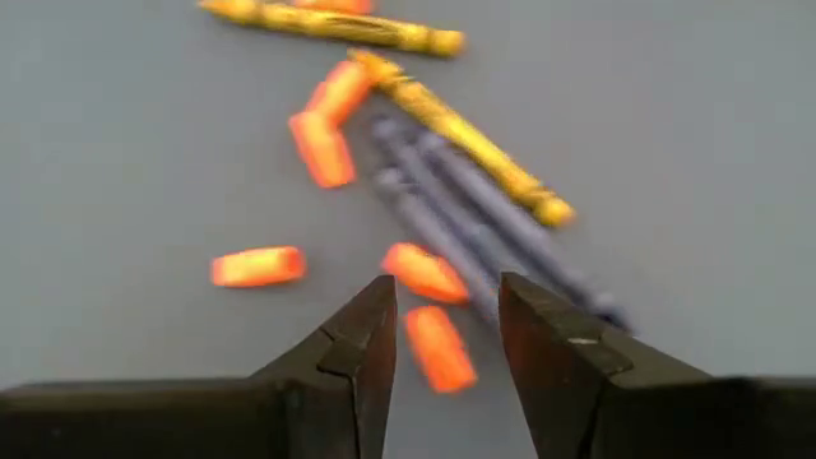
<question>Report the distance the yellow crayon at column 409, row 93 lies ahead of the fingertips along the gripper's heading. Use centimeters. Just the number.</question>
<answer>5.0</answer>
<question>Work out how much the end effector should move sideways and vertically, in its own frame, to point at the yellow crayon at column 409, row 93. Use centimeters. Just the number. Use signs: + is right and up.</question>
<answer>(-1.0, 4.9)</answer>
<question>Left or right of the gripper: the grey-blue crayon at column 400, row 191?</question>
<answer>left</answer>
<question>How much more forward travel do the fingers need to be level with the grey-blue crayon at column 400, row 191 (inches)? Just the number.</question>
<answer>1.4</answer>
